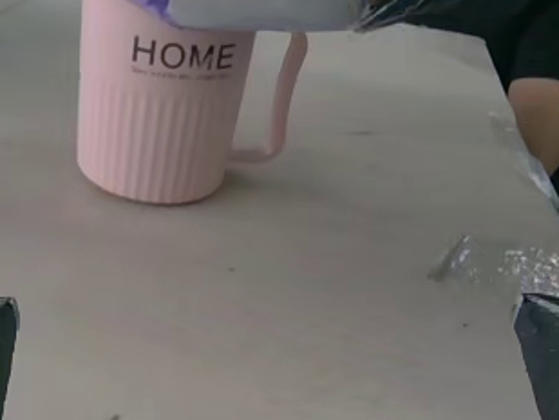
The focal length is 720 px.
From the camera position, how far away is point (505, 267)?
34.4cm

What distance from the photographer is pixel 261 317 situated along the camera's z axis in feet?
0.898

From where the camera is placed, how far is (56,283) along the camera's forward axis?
10.47 inches

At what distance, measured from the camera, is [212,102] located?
1.023 feet

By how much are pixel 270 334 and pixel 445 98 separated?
1.096ft

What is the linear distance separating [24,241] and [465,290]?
19.1 cm

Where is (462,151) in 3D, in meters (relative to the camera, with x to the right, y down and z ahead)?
(0.111, -0.035, 0.458)

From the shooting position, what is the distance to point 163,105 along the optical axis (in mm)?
304

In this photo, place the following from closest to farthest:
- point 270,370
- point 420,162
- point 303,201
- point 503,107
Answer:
1. point 270,370
2. point 303,201
3. point 420,162
4. point 503,107

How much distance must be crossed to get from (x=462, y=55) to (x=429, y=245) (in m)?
0.388

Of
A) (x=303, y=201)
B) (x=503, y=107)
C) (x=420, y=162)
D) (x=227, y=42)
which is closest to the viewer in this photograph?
(x=227, y=42)

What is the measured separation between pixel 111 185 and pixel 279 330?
11.2cm

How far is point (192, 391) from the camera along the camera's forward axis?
0.756ft

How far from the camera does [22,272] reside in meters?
0.268

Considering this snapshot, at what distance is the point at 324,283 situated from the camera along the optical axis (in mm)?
303

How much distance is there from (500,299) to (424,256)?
0.039 meters

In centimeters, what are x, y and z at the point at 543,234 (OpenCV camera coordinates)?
(13.4, 1.3, 37.9)

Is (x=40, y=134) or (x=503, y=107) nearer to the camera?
(x=40, y=134)

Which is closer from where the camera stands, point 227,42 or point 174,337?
point 174,337

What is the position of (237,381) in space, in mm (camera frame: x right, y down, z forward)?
(-14, 58, 239)

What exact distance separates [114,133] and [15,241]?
65 mm

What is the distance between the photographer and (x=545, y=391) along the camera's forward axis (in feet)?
0.318
